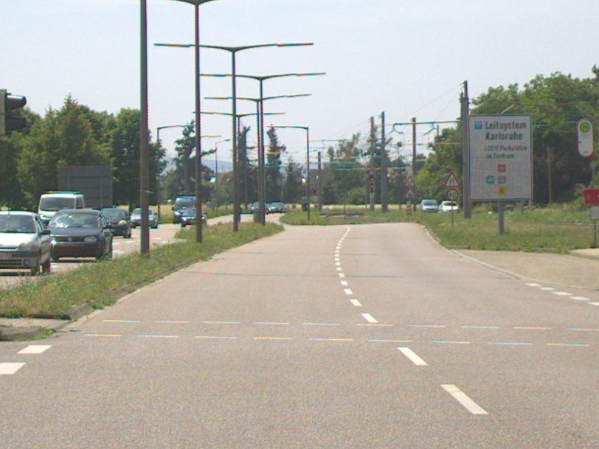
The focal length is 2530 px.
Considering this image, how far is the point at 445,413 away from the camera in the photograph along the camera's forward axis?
1863cm

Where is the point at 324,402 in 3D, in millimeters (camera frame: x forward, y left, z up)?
(19548, -198, -1368)

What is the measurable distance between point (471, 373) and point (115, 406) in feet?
15.8

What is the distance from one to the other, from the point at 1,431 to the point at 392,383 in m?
5.34

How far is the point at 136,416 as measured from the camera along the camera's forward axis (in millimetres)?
18258

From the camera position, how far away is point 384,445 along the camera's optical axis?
1623 centimetres

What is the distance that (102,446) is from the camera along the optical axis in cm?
1611

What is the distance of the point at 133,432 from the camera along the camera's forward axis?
55.4 ft

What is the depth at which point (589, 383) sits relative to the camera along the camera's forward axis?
2173cm

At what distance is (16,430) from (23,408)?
187cm

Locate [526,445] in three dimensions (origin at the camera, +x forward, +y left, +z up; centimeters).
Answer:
(1639, -147, -142)

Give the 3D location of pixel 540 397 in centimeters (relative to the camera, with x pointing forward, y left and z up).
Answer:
(2011, -192, -137)

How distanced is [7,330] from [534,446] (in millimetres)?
13454

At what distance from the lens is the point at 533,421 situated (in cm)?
1806

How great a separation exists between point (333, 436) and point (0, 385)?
525 centimetres

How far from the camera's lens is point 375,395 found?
20.3 m

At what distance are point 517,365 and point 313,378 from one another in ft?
9.02

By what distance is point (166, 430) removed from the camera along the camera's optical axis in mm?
17292
